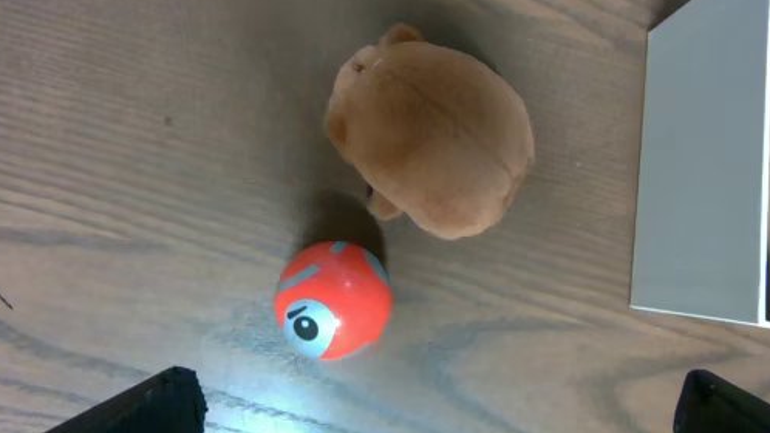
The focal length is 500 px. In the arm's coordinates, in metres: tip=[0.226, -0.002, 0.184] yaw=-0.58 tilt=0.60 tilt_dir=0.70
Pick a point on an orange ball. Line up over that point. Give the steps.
Orange ball: at (333, 297)
Going straight down, the gripper lands at: (370, 325)
Offset right in the image ≈ -0.018 m
Offset up in the image ≈ 0.013 m
Image right, in the arm's axes = (cos(yaw), sin(yaw)) = (cos(-0.58), sin(-0.58)) = (0.836, -0.548)
Image up, in the arm's axes = (-sin(yaw), cos(yaw)) = (0.548, 0.836)
Move = offset right · image right + offset up · image up = -0.018 · (0.836, -0.548) + 0.013 · (0.548, 0.836) = (-0.008, 0.021) m
Target = tip + move = (0.226, -0.002) + (-0.008, 0.021) = (0.218, 0.019) m
Length of the move = √((-0.008)² + 0.021²) = 0.022 m
Lined up to begin with (within 0.02 m)? 0.022 ≥ 0.02, so no
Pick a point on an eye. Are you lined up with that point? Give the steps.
Eye: at (310, 325)
Going straight down, the gripper lands at: (370, 325)
Offset right in the image ≈ -0.028 m
Offset up in the image ≈ 0.001 m
Image right, in the arm's axes = (cos(yaw), sin(yaw)) = (cos(-0.58), sin(-0.58)) = (0.836, -0.548)
Image up, in the arm's axes = (-sin(yaw), cos(yaw)) = (0.548, 0.836)
Move = offset right · image right + offset up · image up = -0.028 · (0.836, -0.548) + 0.001 · (0.548, 0.836) = (-0.023, 0.016) m
Target = tip + move = (0.226, -0.002) + (-0.023, 0.016) = (0.203, 0.014) m
Length of the move = √((-0.023)² + 0.016²) = 0.028 m
Lined up (within 0.02 m)? 0.028 ≥ 0.02, so no
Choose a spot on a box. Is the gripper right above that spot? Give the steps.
Box: at (746, 257)
Going straight down, the gripper lands at: (370, 325)
Offset right in the image ≈ 0.163 m
Offset up in the image ≈ 0.033 m
Image right, in the arm's axes = (cos(yaw), sin(yaw)) = (cos(-0.58), sin(-0.58)) = (0.836, -0.548)
Image up, in the arm's axes = (-sin(yaw), cos(yaw)) = (0.548, 0.836)
Move = offset right · image right + offset up · image up = 0.163 · (0.836, -0.548) + 0.033 · (0.548, 0.836) = (0.154, -0.062) m
Target = tip + move = (0.226, -0.002) + (0.154, -0.062) = (0.380, -0.064) m
Length of the move = √(0.154² + (-0.062)²) = 0.166 m
Lined up (within 0.02 m)? 0.166 ≥ 0.02, so no
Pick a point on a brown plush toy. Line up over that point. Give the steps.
Brown plush toy: at (425, 119)
Going straight down, the gripper lands at: (370, 325)
Offset right in the image ≈ 0.021 m
Offset up in the image ≈ 0.092 m
Image right, in the arm's axes = (cos(yaw), sin(yaw)) = (cos(-0.58), sin(-0.58)) = (0.836, -0.548)
Image up, in the arm's axes = (-sin(yaw), cos(yaw)) = (0.548, 0.836)
Move = offset right · image right + offset up · image up = 0.021 · (0.836, -0.548) + 0.092 · (0.548, 0.836) = (0.068, 0.065) m
Target = tip + move = (0.226, -0.002) + (0.068, 0.065) = (0.294, 0.063) m
Length of the move = √(0.068² + 0.065²) = 0.094 m
Lined up to begin with (within 0.02 m)? 0.094 ≥ 0.02, so no
